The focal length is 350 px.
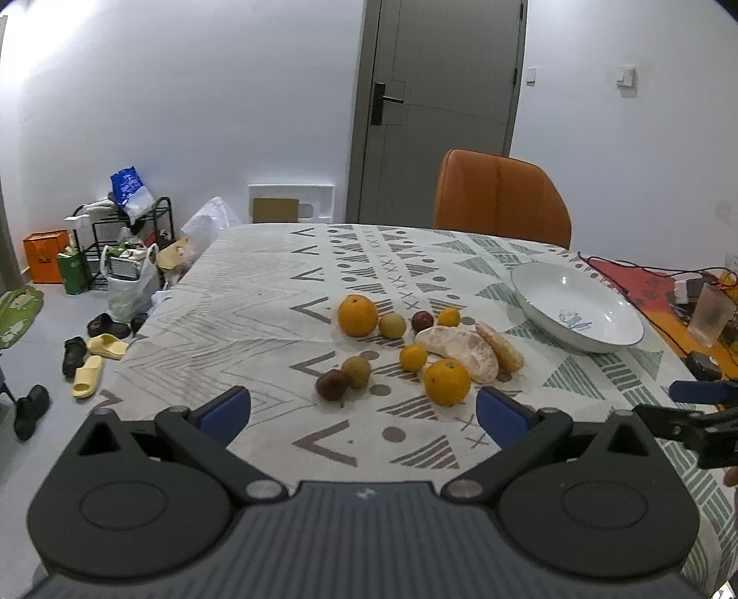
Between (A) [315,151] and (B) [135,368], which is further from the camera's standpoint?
(A) [315,151]

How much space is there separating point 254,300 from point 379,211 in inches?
61.51

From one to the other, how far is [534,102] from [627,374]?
166.8cm

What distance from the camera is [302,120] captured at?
5.045ft

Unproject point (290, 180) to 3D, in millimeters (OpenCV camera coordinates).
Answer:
(-392, -671, 1696)

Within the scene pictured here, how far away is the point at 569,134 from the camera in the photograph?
1188mm

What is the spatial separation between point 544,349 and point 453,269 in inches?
7.38

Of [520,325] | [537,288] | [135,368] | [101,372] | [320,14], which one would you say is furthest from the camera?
[320,14]

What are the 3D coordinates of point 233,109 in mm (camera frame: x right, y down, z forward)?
(-674, -1013, 1454)

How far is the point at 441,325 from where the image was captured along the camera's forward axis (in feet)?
1.214

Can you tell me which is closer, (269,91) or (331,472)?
(331,472)

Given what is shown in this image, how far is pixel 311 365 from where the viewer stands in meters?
0.301

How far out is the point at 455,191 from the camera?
0.818 meters

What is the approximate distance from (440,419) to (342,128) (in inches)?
65.99

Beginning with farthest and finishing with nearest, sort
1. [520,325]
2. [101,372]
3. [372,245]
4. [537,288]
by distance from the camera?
[101,372] → [372,245] → [537,288] → [520,325]

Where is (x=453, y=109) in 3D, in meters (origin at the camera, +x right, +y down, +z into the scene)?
(0.471, -1.058, 1.570)

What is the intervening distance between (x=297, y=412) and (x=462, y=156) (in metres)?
0.833

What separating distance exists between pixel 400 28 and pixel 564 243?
4.463 feet

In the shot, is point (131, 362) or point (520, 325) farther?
point (520, 325)

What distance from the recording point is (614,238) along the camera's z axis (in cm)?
101.2

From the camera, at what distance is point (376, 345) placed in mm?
336

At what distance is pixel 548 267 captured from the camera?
0.472m

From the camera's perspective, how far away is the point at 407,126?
5.272 feet
